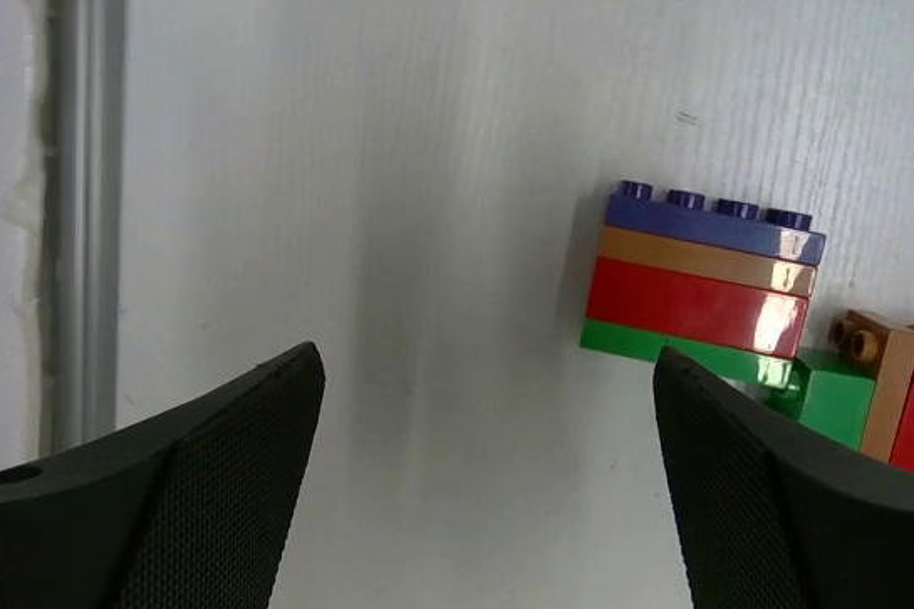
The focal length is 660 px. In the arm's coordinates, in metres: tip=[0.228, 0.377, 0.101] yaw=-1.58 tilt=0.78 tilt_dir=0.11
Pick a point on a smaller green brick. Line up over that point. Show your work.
Smaller green brick: at (616, 339)
Going straight down, the gripper lands at: (522, 306)
Gap right in the picture ≈ 0.031 m
Gap up in the picture ≈ -0.005 m
Picture right, in the arm's axes = (cos(yaw), sin(yaw)) = (cos(-1.58), sin(-1.58)) = (-0.009, -1.000)
Picture up, in the arm's axes = (-sin(yaw), cos(yaw)) = (1.000, -0.009)
Move = gap right · picture right + gap up · picture up = 0.031 · (-0.009, -1.000) + (-0.005) · (1.000, -0.009) = (-0.005, -0.031) m
Goal = tip + move = (0.228, 0.377) + (-0.005, -0.031) = (0.223, 0.346) m
Distance to move = √((-0.005)² + (-0.031)²) = 0.031 m
Lined up before moving (within 0.02 m)? 0.031 ≥ 0.02, so no
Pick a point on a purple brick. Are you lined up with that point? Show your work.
Purple brick: at (649, 217)
Going straight down, the gripper lands at: (522, 306)
Gap right in the picture ≈ 0.040 m
Gap up in the picture ≈ 0.032 m
Picture right, in the arm's axes = (cos(yaw), sin(yaw)) = (cos(-1.58), sin(-1.58)) = (-0.009, -1.000)
Picture up, in the arm's axes = (-sin(yaw), cos(yaw)) = (1.000, -0.009)
Move = gap right · picture right + gap up · picture up = 0.040 · (-0.009, -1.000) + 0.032 · (1.000, -0.009) = (0.032, -0.040) m
Goal = tip + move = (0.228, 0.377) + (0.032, -0.040) = (0.260, 0.337) m
Distance to move = √(0.032² + (-0.040)²) = 0.051 m
Lined up (within 0.02 m)? 0.051 ≥ 0.02, so no
